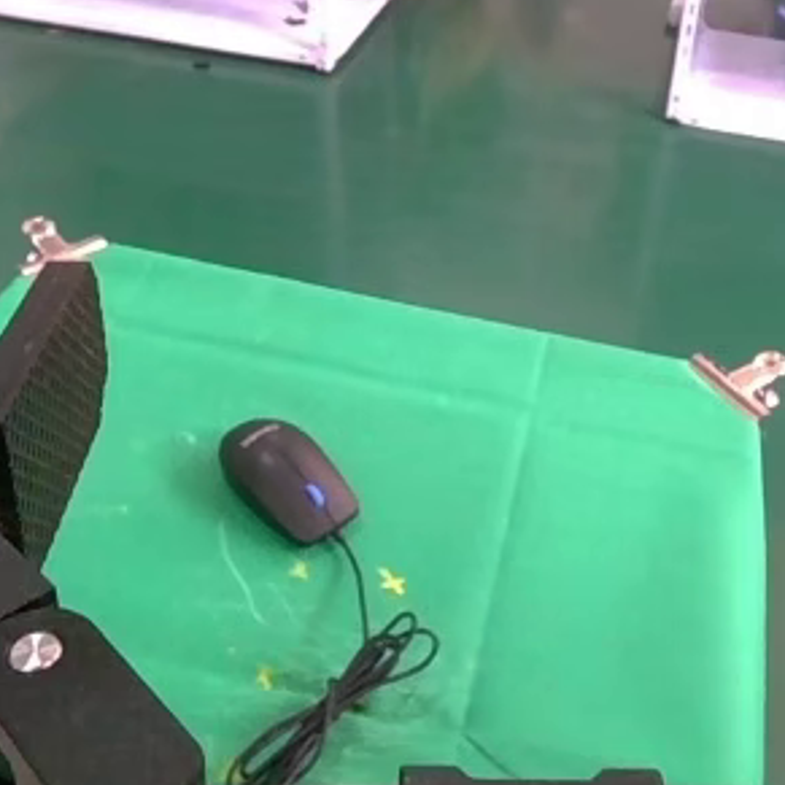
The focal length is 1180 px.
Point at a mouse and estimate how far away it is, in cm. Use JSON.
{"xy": [284, 473], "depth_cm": 72.3}
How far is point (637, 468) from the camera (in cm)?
79.8
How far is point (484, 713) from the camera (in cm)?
63.6
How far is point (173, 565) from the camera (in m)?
0.709
